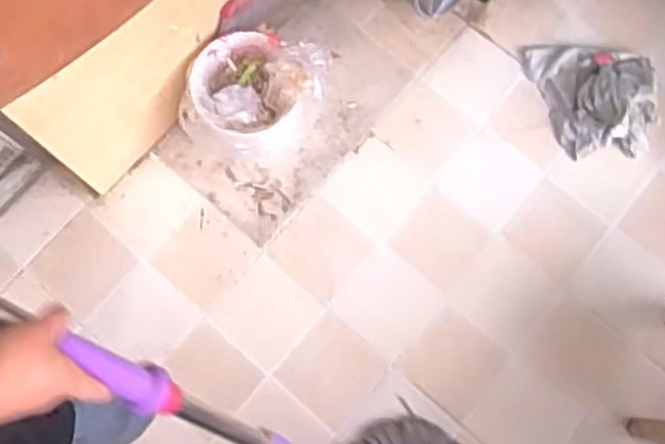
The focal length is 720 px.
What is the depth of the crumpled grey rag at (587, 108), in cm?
134.4
